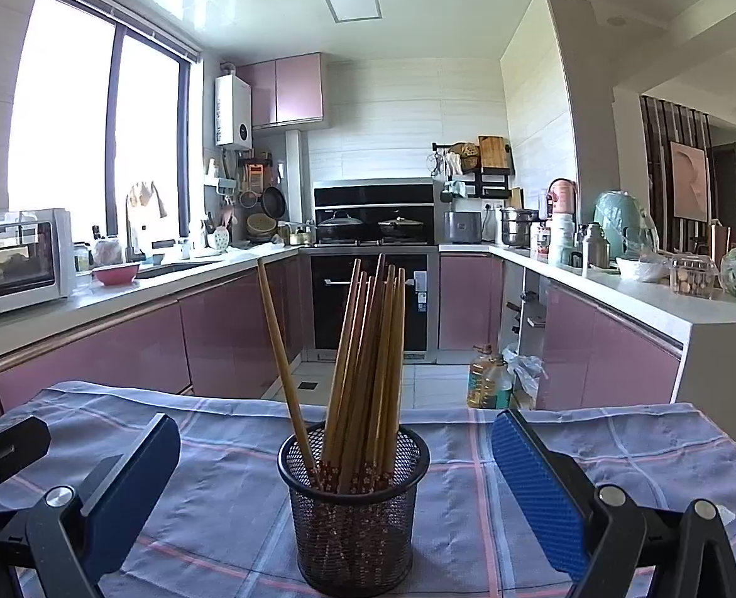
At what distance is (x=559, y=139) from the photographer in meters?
1.746

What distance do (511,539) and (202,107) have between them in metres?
2.718

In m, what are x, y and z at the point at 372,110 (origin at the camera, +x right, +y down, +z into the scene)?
(0.059, -1.493, 2.800)

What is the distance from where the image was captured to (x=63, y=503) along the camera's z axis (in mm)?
53

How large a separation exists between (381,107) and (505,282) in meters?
1.691

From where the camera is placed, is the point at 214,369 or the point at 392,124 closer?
the point at 214,369

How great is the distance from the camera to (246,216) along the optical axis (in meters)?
2.792

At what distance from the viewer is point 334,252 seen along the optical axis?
2.483m

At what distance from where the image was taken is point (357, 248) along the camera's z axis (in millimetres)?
2460

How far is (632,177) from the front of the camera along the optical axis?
263.0 cm

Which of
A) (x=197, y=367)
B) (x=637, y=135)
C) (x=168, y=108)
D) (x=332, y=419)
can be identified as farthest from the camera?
(x=637, y=135)

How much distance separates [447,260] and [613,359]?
165.4 cm

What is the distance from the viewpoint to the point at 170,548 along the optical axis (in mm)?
219

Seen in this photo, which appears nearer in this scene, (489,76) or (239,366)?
(239,366)

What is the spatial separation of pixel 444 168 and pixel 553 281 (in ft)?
5.864

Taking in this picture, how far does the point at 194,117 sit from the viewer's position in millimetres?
2184

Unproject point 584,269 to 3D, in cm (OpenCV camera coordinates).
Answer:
(71.7, -10.0, 113.1)

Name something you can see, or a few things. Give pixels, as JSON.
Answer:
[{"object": "black wire-mesh cylindrical holder", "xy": [352, 509]}]
